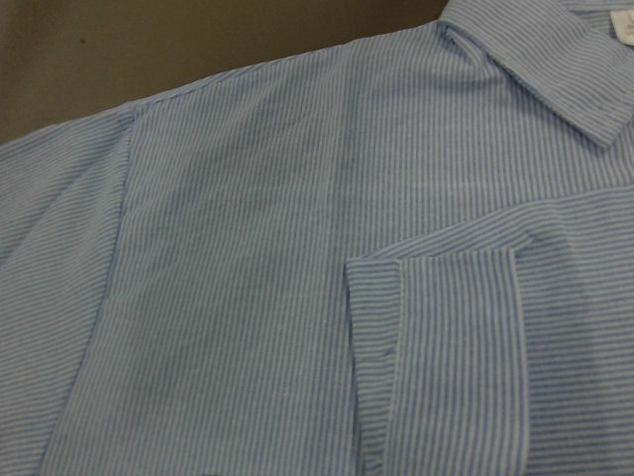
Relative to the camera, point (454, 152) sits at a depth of 8 inches.
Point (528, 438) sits 6 inches from the camera.
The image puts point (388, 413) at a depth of 7 inches.
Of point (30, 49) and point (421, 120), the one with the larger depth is point (30, 49).
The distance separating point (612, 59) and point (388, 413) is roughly 7 inches.
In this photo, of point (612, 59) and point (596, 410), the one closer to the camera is point (596, 410).
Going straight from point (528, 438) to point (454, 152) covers 5 inches.
